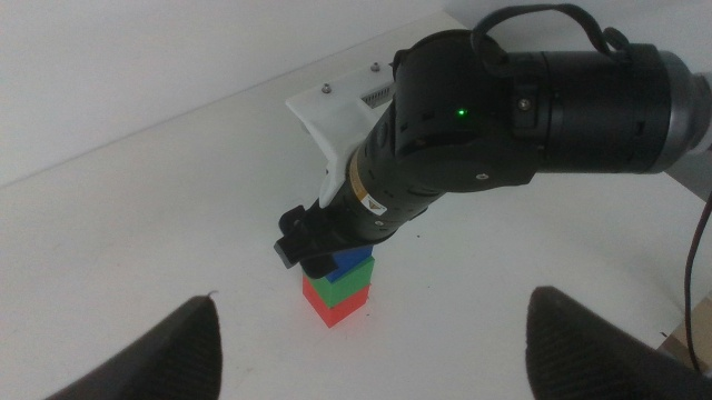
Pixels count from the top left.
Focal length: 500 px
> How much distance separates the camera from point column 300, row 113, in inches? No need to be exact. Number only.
13
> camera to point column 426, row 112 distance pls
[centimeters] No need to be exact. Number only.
23
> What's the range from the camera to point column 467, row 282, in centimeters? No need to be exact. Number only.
59
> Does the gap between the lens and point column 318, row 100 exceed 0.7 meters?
no
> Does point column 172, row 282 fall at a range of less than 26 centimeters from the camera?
no
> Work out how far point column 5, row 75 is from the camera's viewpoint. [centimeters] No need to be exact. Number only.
54
